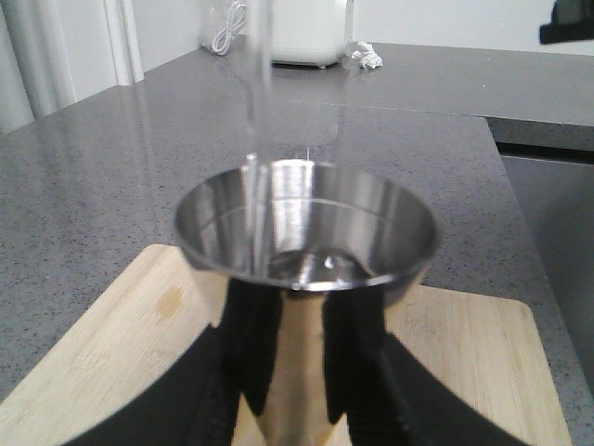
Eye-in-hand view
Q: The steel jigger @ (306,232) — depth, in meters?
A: Approximately 0.106 m
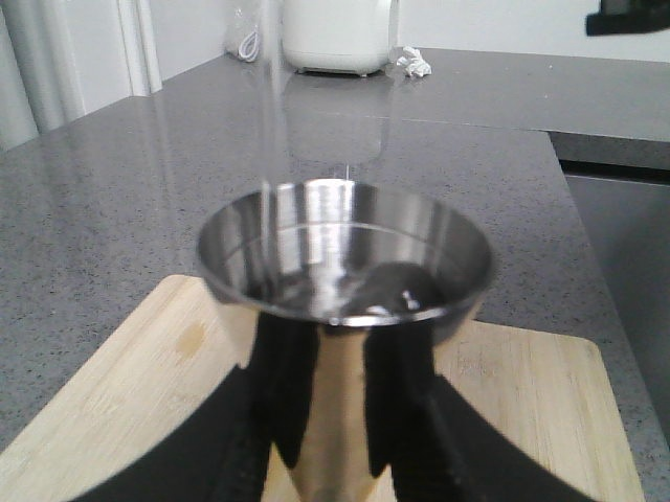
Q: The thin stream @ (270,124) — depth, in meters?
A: Approximately 0.702 m
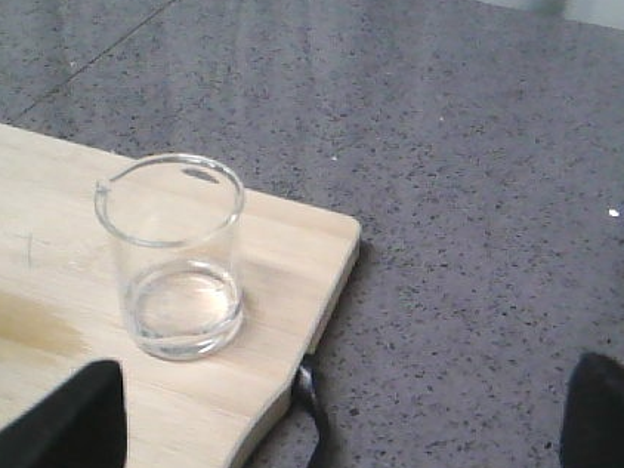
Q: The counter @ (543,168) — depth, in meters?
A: Approximately 0.405 m
